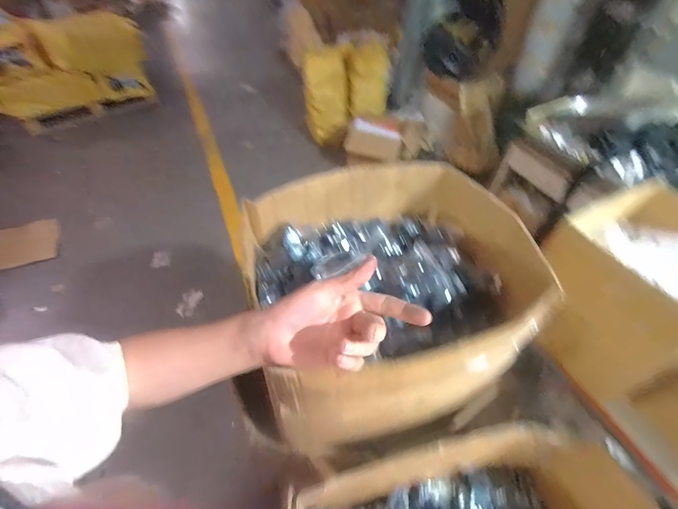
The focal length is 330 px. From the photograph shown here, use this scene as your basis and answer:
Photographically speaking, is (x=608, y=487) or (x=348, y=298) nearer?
(x=348, y=298)

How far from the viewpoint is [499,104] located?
2.34 meters

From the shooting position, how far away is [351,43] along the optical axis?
2427 mm

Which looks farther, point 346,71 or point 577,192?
point 346,71

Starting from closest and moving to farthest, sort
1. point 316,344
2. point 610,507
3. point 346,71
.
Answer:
point 316,344
point 610,507
point 346,71

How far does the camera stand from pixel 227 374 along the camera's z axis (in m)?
0.36

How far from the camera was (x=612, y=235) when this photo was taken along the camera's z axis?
0.70m

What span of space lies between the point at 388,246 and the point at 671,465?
1.889 feet

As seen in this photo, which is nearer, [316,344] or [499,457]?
[316,344]

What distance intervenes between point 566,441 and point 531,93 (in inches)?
88.48

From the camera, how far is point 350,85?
2519 mm

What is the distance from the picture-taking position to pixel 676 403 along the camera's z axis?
1.655ft

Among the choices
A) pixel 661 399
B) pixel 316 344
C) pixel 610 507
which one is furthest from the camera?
pixel 610 507

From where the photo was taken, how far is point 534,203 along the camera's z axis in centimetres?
132.8

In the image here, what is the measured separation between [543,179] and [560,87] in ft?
4.49

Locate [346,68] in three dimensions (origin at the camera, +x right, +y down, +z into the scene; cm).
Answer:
(5.7, -142.0, 253.2)

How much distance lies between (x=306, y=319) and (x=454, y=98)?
2279 millimetres

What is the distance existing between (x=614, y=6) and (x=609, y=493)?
2415mm

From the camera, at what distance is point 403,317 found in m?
0.32

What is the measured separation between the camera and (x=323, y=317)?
331 millimetres

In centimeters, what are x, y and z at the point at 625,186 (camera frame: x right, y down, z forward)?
(97.3, -23.1, 112.5)

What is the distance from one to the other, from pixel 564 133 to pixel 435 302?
1092mm

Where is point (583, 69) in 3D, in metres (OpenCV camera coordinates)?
(1.554, -1.177, 2.104)
